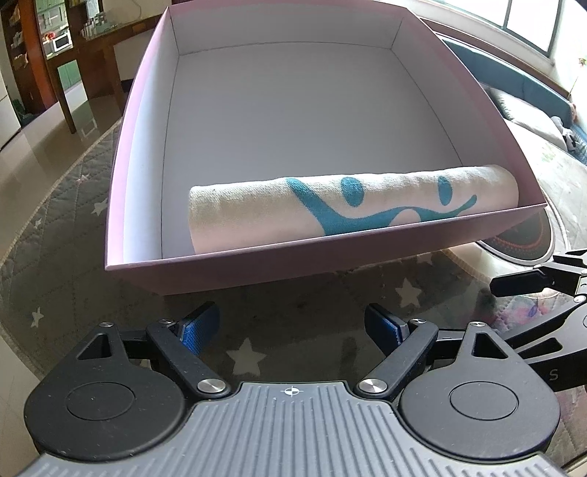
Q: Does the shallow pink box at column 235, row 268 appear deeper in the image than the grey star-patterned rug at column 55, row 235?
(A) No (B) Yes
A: A
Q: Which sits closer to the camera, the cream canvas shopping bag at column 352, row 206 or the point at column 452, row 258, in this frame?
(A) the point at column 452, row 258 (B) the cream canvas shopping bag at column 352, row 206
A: B
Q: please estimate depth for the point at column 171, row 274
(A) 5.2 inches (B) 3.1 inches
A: A
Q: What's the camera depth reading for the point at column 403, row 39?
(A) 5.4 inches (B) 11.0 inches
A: B
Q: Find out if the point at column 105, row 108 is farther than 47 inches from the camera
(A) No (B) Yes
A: B
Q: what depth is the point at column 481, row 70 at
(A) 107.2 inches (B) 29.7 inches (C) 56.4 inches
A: C
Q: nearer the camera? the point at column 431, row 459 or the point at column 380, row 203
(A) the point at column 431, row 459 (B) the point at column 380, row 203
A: A
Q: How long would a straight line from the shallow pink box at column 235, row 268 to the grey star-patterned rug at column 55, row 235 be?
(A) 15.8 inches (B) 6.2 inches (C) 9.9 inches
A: C
